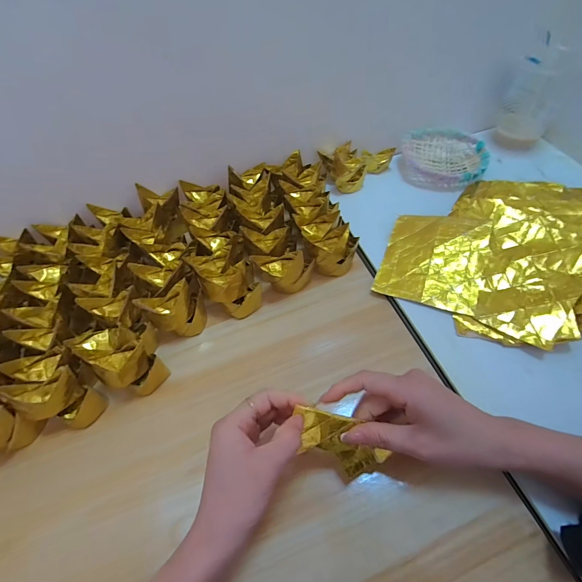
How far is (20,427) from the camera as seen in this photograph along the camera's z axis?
315mm

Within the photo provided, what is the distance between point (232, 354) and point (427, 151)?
44.5cm

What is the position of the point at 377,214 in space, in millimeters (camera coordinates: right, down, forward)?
(132, -116, 489)

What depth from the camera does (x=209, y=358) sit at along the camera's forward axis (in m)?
0.358

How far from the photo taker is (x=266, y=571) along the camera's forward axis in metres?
0.254

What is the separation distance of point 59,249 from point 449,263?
19.40 inches

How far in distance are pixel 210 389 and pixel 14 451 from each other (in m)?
0.194

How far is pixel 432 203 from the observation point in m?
0.475

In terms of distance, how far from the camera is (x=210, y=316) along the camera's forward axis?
40.1cm

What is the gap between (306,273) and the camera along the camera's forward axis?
38.7cm

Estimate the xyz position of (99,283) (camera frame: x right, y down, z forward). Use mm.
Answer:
(-224, -9, 387)

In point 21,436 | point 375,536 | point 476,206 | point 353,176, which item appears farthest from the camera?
point 353,176

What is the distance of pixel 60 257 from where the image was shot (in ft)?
1.391

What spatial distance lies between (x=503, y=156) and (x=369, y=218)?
245 mm

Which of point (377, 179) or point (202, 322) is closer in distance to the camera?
point (202, 322)

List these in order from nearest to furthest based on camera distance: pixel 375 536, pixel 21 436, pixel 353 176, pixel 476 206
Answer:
pixel 375 536 → pixel 21 436 → pixel 476 206 → pixel 353 176

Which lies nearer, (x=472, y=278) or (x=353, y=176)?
(x=472, y=278)

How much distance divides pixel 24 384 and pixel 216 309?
0.639 feet

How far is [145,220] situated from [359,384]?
0.358 meters

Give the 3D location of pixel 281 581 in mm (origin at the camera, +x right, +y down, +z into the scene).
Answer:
(-7, 220, 251)

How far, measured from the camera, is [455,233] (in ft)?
1.299

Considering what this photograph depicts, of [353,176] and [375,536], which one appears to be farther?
[353,176]

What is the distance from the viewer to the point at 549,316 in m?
0.328
